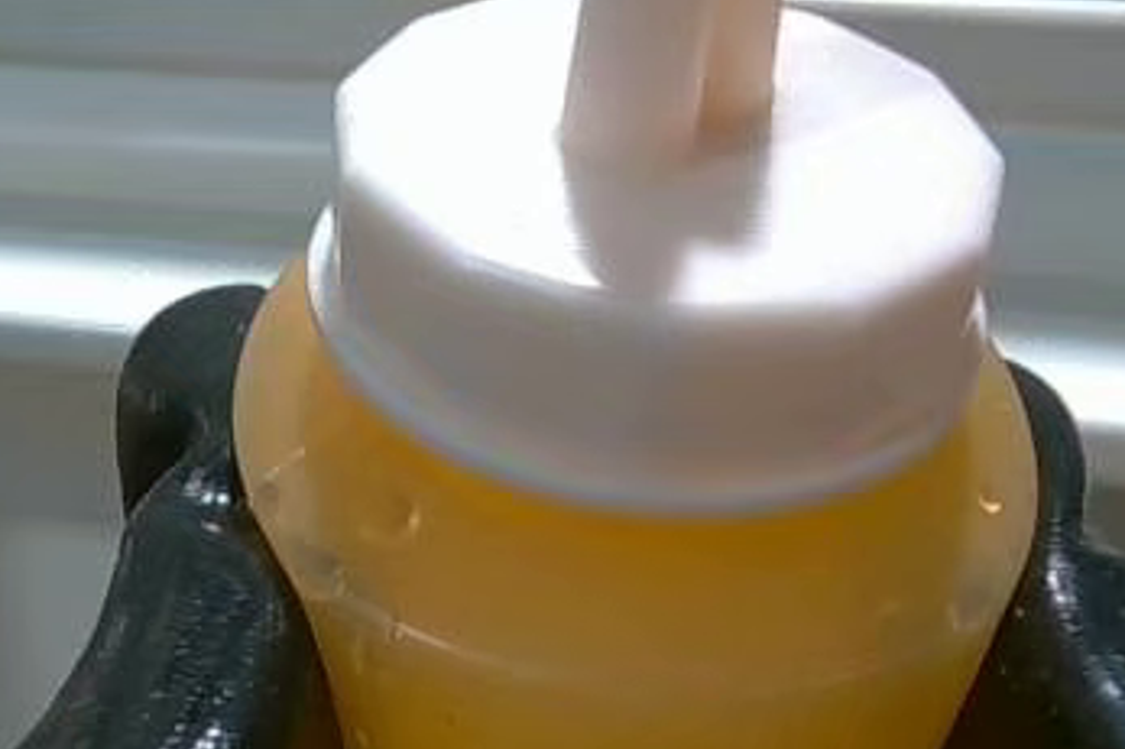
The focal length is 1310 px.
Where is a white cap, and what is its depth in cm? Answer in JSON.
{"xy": [731, 325], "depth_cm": 5.5}
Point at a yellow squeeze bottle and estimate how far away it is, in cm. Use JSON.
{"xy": [637, 449], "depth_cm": 5.7}
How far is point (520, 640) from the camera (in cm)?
6.1
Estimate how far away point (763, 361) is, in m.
0.056
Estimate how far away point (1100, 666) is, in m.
0.065
